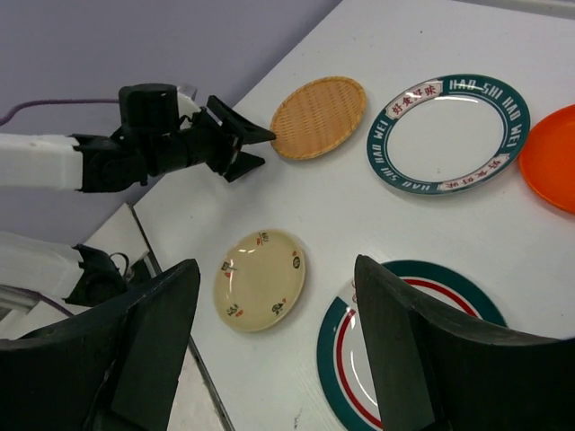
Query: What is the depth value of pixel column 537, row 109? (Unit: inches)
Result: 17.2 inches.
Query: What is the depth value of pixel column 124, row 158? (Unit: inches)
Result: 17.5 inches.
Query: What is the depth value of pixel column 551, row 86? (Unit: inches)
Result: 17.4 inches.
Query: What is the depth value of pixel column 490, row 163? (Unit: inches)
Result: 16.6 inches.
